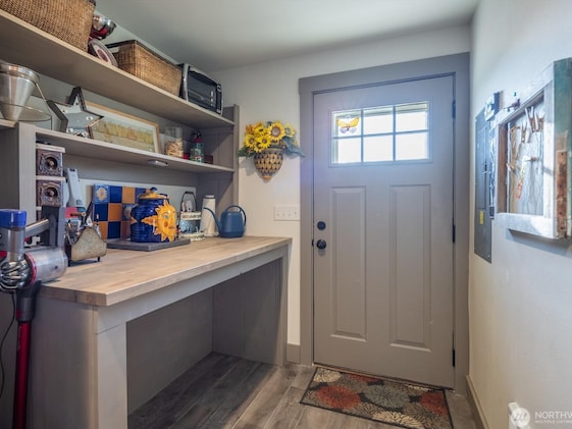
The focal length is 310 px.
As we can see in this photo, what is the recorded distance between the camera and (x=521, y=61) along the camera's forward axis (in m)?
1.13

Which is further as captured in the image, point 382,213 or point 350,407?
point 382,213

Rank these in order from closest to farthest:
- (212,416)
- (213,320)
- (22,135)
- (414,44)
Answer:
1. (22,135)
2. (212,416)
3. (414,44)
4. (213,320)

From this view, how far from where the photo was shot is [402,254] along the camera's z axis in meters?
2.08

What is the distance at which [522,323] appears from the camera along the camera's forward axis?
1.11 metres

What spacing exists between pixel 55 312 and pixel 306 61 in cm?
212

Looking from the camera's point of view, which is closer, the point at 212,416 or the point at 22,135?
the point at 22,135

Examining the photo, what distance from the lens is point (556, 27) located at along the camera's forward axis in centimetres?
90

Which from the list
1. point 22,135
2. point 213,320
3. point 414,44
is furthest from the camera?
point 213,320

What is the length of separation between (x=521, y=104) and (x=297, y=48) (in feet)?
5.00

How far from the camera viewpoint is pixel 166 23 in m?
1.83

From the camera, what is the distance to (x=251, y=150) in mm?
2306

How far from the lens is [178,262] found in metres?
1.29

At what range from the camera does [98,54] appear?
1386 mm

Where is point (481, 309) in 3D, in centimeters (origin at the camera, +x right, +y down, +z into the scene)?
(101, 49, 165)

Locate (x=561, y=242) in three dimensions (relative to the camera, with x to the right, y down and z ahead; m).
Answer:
(0.73, 0.07, 0.86)

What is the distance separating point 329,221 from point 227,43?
1382 mm

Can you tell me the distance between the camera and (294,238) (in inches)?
91.0

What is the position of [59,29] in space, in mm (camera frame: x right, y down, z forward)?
(-876, -717, 1192)

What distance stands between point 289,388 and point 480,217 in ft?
4.94

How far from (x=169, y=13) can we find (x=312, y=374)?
240 cm

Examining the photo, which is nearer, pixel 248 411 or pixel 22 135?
pixel 22 135

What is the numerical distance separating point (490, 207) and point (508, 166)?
1.08 ft
